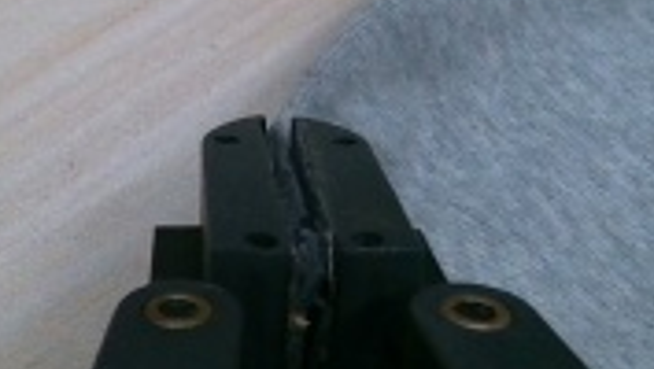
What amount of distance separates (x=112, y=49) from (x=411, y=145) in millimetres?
53

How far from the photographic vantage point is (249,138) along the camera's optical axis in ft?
0.327

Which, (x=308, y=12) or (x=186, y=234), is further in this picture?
(x=308, y=12)

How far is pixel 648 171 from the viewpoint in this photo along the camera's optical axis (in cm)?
12.6

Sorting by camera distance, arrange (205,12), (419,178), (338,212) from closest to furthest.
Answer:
(338,212) → (419,178) → (205,12)

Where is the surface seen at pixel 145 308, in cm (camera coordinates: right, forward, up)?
(-1.6, 7.2, -1.1)

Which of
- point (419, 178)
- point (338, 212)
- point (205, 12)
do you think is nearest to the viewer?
point (338, 212)

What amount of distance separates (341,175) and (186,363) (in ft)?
0.109

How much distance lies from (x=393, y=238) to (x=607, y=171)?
56 millimetres

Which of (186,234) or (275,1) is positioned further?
(275,1)

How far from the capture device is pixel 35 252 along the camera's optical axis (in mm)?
114

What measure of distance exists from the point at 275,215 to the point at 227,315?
0.054ft

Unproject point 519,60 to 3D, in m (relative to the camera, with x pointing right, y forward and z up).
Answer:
(0.030, 0.135, 0.020)

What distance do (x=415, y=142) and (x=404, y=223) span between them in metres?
0.040

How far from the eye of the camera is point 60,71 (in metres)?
0.128

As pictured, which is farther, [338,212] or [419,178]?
[419,178]

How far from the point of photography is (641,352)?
106 mm

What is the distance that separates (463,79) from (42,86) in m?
0.068

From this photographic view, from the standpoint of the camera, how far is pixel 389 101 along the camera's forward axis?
0.123m

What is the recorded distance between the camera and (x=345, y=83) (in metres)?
0.121

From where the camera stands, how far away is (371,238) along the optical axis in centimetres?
8.1

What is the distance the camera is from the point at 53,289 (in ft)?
0.370

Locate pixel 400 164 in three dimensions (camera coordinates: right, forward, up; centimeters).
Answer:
(1.0, 11.7, 0.3)
